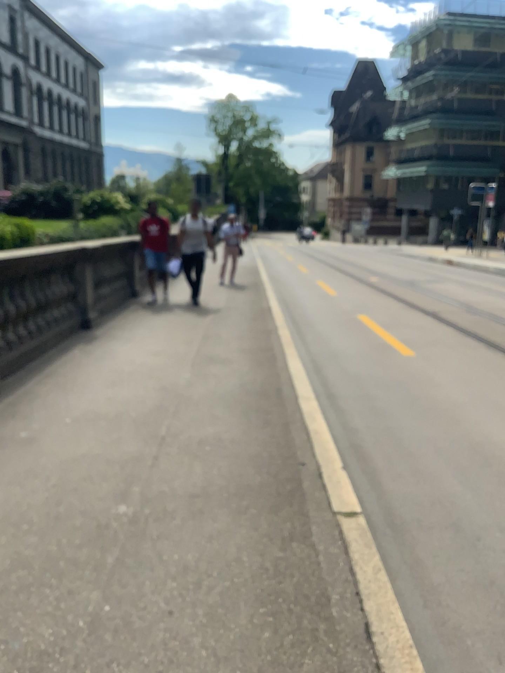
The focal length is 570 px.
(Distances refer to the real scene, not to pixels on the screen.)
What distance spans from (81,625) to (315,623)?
0.82 metres

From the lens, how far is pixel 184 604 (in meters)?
2.08

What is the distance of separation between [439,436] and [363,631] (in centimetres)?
224

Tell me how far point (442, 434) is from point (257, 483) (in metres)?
1.70

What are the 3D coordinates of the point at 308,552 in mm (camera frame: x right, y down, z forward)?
(240, 950, 2426)

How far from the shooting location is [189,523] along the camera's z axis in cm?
261

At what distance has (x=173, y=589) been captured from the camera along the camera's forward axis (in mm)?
2164

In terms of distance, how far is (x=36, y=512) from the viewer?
2.67m

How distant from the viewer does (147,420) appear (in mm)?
3822

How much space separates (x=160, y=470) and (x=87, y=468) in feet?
1.32

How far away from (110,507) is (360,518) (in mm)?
1203

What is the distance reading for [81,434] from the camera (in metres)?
3.56

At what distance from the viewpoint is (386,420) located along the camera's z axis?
4246 mm

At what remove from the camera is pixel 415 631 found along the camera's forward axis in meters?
2.11

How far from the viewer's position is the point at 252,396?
440cm

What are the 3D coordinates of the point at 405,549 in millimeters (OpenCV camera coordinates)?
(708, 1017, 2627)

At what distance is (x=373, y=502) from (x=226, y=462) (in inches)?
33.0

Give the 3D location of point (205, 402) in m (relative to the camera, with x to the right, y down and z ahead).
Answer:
(-0.34, 0.54, 4.23)
